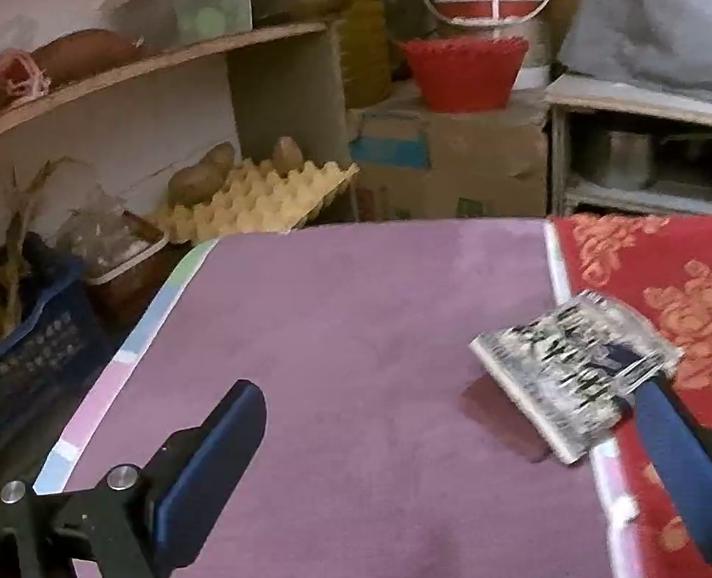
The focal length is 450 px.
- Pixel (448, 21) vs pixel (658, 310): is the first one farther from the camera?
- Yes.
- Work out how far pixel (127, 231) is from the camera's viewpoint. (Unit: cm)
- 54.7 centimeters.
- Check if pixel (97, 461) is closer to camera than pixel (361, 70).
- Yes.
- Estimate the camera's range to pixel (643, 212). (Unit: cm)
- 70.5 centimeters.
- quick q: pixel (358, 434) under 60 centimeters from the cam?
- Yes.
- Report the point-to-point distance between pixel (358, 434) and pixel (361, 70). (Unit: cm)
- 75.5 centimeters.
